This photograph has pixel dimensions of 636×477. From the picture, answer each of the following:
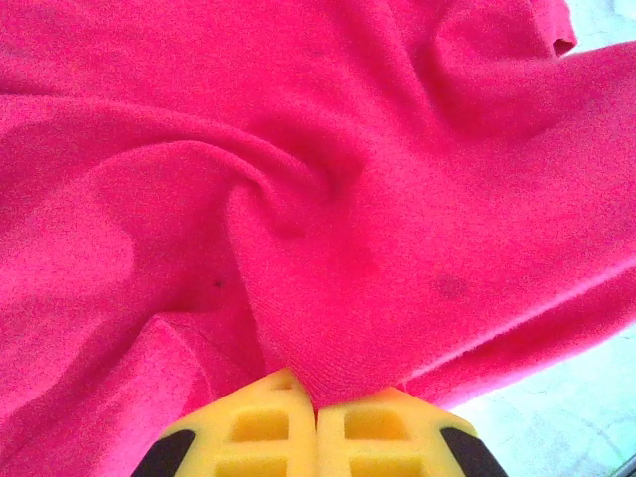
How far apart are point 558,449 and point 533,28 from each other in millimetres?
315

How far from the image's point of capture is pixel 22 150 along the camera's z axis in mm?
140

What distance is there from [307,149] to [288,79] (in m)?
0.041

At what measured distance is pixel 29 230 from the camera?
5.45 inches

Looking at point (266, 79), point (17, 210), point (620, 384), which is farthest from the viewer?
point (620, 384)

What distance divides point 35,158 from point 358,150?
126 millimetres

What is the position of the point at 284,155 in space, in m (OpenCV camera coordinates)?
(-0.012, -0.037, 0.171)

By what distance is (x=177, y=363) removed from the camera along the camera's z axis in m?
0.156

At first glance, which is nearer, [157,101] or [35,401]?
[35,401]

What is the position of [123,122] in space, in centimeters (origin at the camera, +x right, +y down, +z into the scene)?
(-7.6, -4.7, 15.7)

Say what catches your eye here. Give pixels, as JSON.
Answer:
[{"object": "t-shirt", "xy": [328, 328]}]

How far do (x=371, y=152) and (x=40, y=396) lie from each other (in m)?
0.160

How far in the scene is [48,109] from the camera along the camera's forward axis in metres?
0.145

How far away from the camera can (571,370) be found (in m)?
0.318

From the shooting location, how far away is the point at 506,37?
0.228 meters

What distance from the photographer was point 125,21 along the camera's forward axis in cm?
16.4

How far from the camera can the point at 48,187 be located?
0.145m

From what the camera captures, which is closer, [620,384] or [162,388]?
[162,388]
